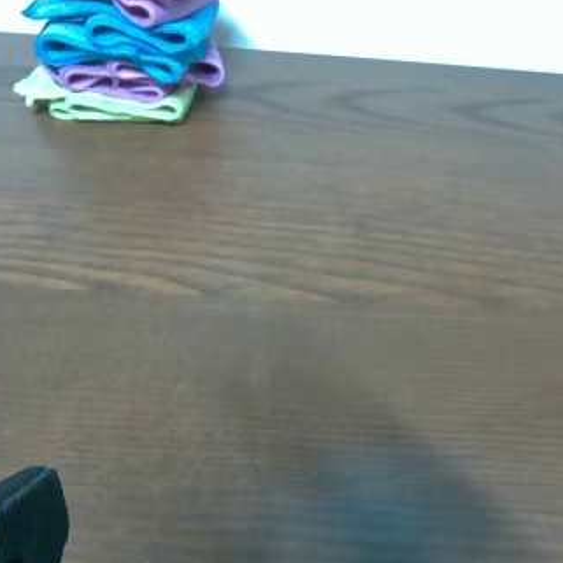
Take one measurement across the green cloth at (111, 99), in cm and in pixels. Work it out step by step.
True size: about 13.8 cm
Opposite edges: (14, 88), (186, 108)
Size in pixels = sqrt((186 - 14)^2 + (108 - 88)^2) = 173 px
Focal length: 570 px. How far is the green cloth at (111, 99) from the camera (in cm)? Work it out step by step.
Distance = focal length * true size / size in pixels = 570 * 13.8 / 173 = 45.5 cm
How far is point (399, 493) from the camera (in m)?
0.244
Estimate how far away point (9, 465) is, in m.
0.237
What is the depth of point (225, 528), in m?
0.226
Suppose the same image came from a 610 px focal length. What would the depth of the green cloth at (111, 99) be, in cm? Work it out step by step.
Distance = focal length * true size / size in pixels = 610 * 13.8 / 173 = 48.7 cm
